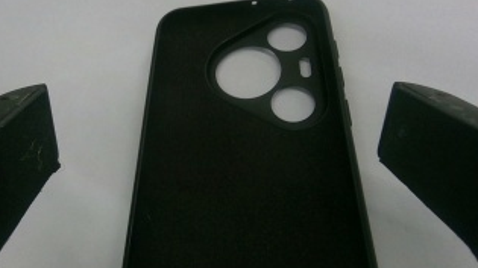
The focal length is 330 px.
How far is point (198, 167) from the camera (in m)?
0.13
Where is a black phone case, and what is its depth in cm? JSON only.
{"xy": [249, 211], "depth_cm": 11.4}
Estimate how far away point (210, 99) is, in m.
0.14
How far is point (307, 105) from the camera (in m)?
0.13
